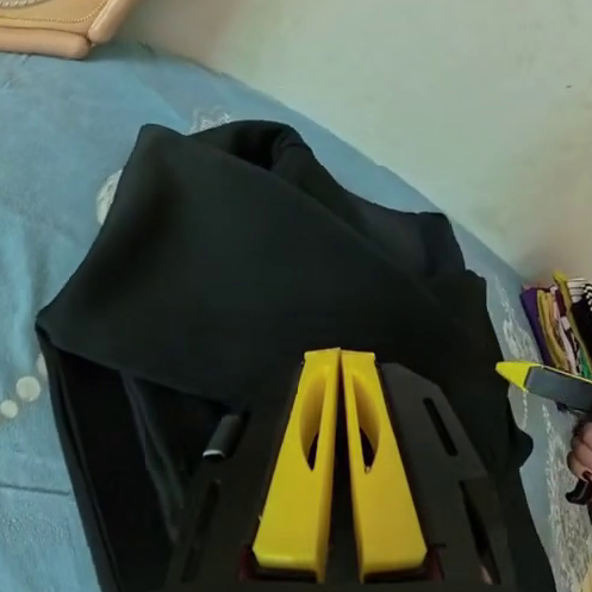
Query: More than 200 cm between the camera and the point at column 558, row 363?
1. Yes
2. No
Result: 2.
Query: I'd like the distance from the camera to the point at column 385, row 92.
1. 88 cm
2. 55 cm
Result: 2.
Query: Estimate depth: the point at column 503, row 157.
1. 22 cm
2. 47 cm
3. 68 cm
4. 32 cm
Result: 3.
